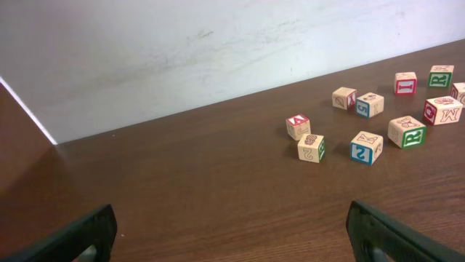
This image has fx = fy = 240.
Query: At what distance from the camera does the green block near column 414, row 135 appear?
Result: That's 12.5 inches.
Query: How much jaw opening does the butterfly block near column 367, row 142 require?
Result: Close to 1.7 inches.
Query: How far away does the butterfly block near column 367, row 142 sit from the point where this was shot?
Result: The depth is 12.3 inches.
